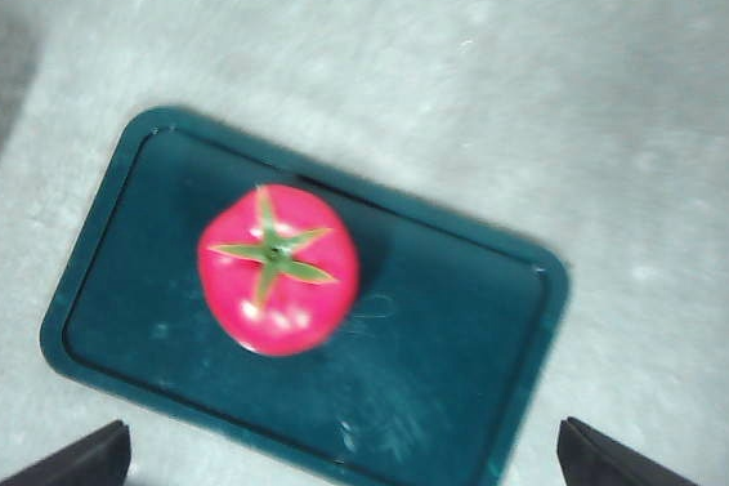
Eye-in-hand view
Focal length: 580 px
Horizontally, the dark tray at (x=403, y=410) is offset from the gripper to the right.
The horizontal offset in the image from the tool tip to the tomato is 1.2 in to the left.
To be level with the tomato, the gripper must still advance 5.7 in.
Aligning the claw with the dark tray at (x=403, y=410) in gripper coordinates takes 1.3 in to the right and 3.9 in down.
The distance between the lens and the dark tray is 12.5 in.
